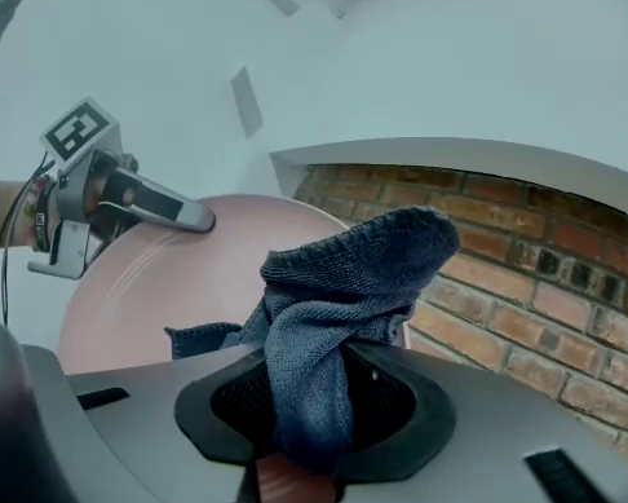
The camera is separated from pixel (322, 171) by 644 millimetres.
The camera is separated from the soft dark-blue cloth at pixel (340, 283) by 89 millimetres.
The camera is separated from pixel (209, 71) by 504 millimetres.
